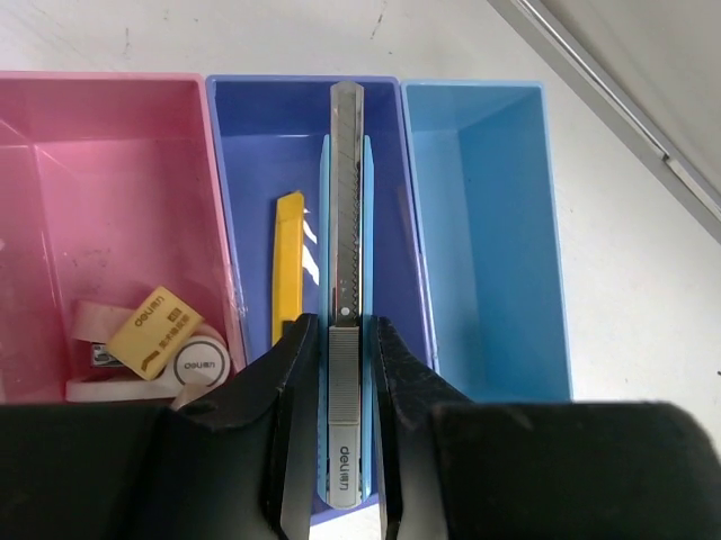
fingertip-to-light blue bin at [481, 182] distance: 139mm.
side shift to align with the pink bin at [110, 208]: Left 108mm.
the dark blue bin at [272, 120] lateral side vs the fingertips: Left.
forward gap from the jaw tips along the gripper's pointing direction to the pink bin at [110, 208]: 67mm.
